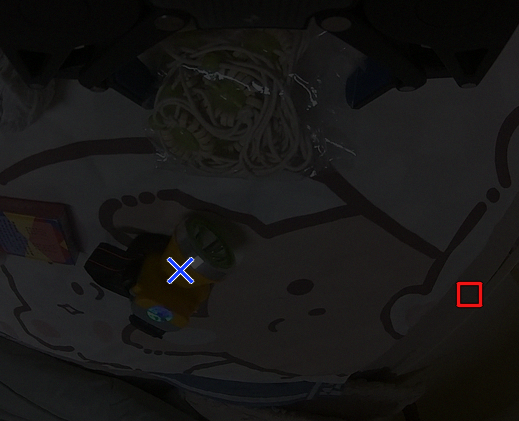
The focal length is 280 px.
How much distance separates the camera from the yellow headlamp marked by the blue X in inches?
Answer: 7.3
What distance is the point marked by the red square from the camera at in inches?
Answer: 13.3
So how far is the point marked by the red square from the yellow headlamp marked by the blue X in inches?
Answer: 16.3
